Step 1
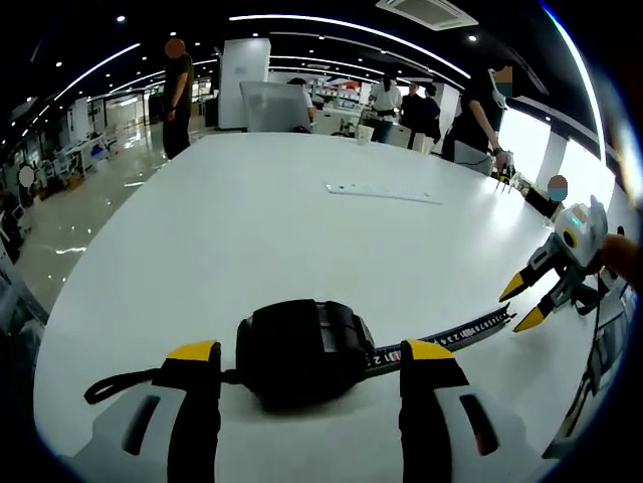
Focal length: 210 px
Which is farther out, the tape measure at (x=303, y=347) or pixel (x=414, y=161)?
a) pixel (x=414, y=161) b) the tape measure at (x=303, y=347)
a
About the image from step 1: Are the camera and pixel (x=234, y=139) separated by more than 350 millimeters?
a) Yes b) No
a
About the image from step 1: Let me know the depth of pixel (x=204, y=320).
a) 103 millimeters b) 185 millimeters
b
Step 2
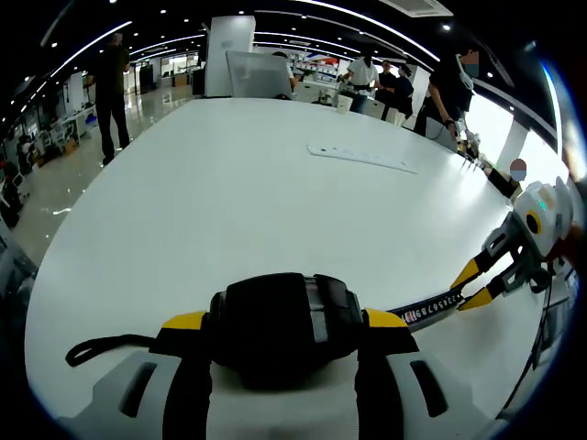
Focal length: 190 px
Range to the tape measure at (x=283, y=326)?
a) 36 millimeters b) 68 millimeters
b
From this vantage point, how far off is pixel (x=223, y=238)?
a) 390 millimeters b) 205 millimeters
b
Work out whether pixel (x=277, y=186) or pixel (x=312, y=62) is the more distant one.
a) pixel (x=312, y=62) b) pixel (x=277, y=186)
a
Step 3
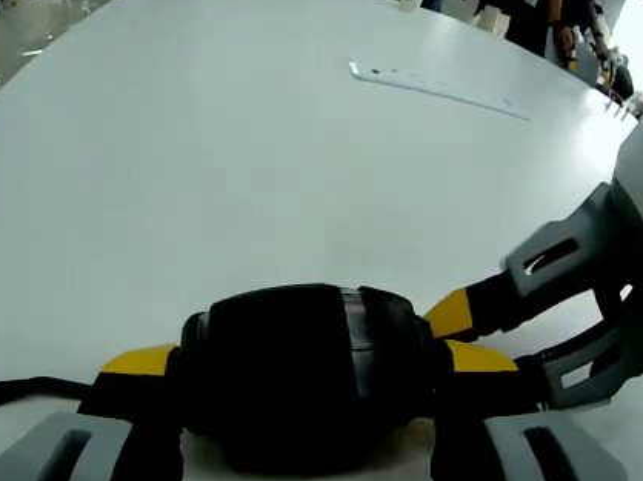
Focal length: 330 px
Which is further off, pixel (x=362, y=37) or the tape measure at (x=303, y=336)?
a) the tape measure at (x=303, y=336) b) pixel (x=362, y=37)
b
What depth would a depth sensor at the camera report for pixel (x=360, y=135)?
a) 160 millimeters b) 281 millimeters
b
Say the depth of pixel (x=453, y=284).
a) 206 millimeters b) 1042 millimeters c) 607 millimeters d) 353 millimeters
a
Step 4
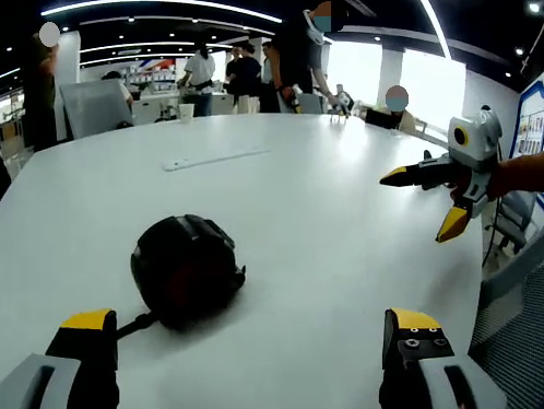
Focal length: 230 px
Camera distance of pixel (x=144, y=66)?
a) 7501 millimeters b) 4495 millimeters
b
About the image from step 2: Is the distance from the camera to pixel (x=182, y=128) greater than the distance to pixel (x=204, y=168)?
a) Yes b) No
a
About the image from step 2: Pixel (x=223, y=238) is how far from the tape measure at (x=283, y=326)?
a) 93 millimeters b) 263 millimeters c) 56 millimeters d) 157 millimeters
d
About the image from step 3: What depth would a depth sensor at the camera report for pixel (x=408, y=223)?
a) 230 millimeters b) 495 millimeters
a
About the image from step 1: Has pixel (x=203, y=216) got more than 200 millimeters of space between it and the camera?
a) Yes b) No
a
